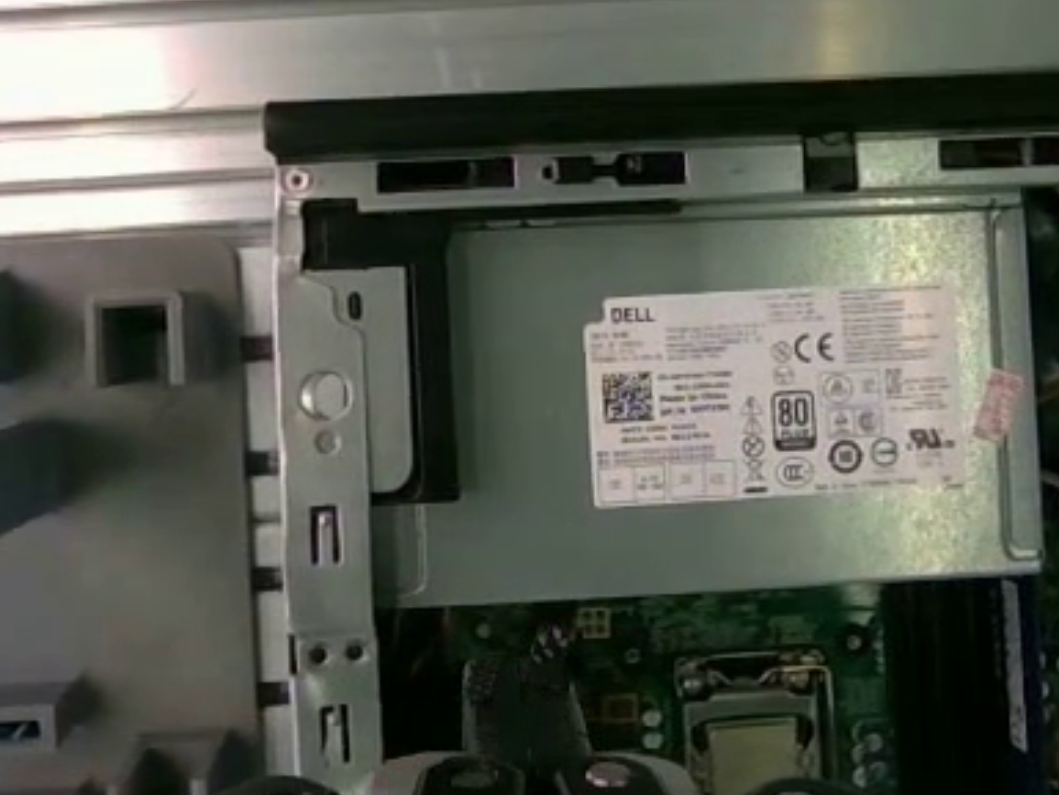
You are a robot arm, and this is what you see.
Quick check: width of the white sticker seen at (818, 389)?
42 millimeters
